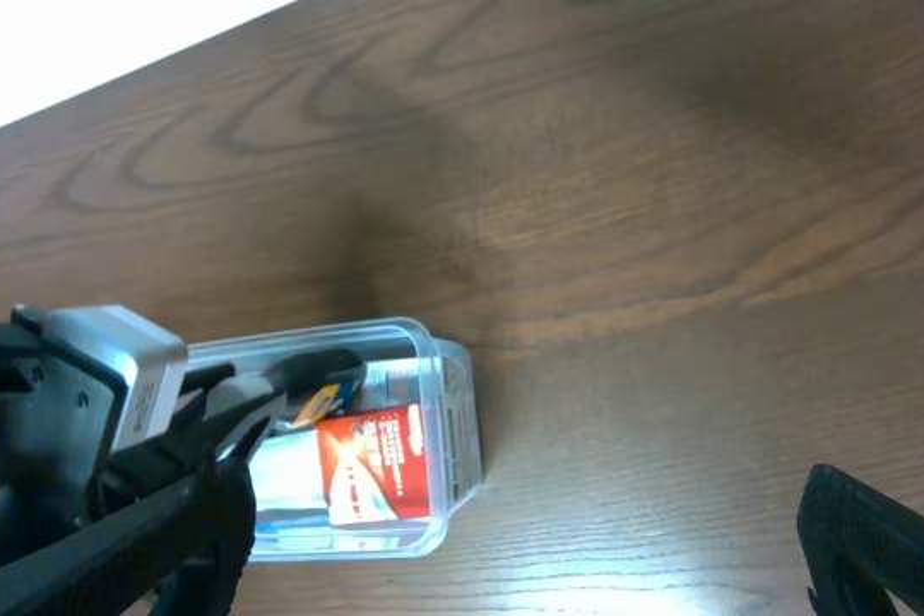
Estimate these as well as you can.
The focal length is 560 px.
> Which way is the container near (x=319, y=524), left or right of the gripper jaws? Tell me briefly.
Left, that's it.
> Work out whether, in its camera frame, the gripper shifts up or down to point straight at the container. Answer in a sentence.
Go down to aim at the container.
